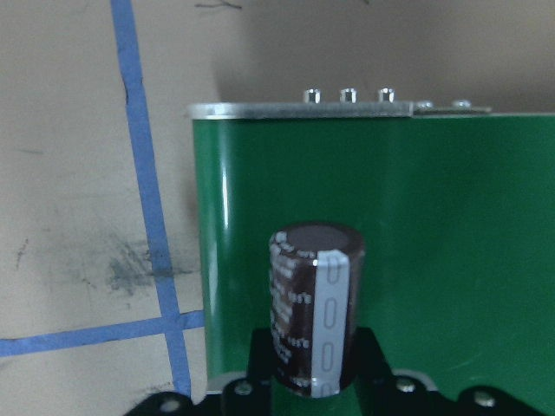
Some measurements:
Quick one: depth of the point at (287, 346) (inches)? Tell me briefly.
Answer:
5 in.
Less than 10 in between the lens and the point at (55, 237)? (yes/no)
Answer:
yes
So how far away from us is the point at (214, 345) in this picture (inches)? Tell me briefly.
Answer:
Looks like 6 in.
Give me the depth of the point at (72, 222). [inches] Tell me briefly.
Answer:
Roughly 8 in from the viewpoint.
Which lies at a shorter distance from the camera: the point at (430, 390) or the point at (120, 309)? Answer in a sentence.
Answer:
The point at (430, 390) is nearer the lens.
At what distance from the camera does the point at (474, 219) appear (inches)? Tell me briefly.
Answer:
Estimated at 6 in.
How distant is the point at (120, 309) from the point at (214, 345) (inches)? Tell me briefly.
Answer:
Around 4 in.
